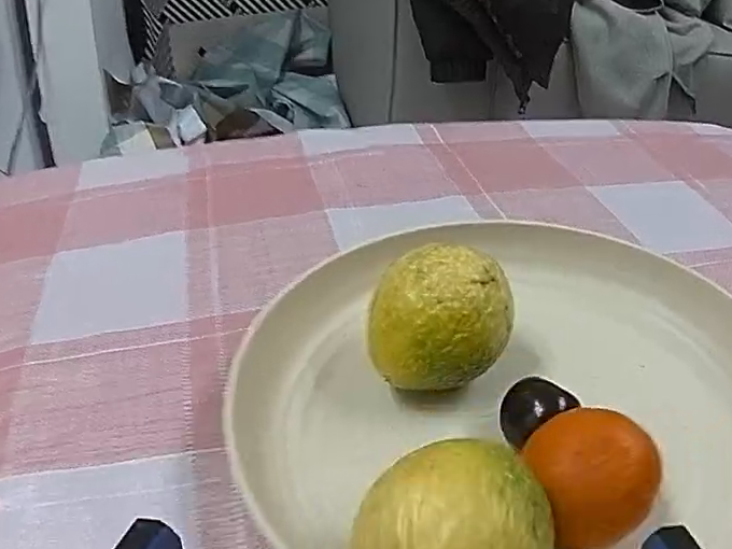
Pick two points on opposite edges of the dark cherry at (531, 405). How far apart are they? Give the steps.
Actual span ~ 2.3 cm
Opposite edges: (501, 427), (558, 386)
Span in pixels = sqrt((558 - 501)**2 + (427 - 386)**2) = 70 px
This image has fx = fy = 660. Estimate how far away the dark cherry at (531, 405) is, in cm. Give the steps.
Distance from the camera = focal length * actual span / span in pixels = 660 * 2.3 / 70 = 21.7 cm
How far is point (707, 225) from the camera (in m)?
0.359
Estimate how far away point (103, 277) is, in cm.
30.2
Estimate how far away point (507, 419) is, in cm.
21.3
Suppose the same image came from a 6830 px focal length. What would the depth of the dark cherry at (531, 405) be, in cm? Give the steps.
Distance from the camera = focal length * actual span / span in pixels = 6830 * 2.3 / 70 = 224.4 cm
